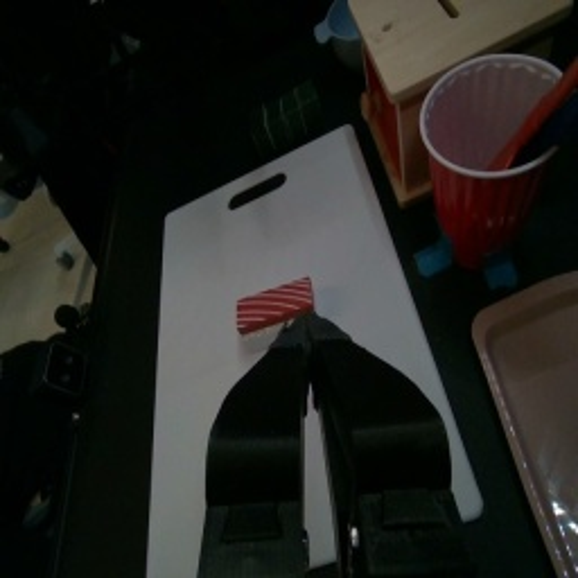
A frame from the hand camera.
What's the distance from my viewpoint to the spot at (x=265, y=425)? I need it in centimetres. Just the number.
7.7

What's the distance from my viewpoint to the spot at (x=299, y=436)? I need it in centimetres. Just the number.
7.5

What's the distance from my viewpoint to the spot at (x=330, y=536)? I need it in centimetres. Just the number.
28.0

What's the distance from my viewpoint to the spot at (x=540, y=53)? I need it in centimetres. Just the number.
32.5

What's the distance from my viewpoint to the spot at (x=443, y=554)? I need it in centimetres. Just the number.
6.5

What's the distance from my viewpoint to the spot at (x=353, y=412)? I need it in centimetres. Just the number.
8.0

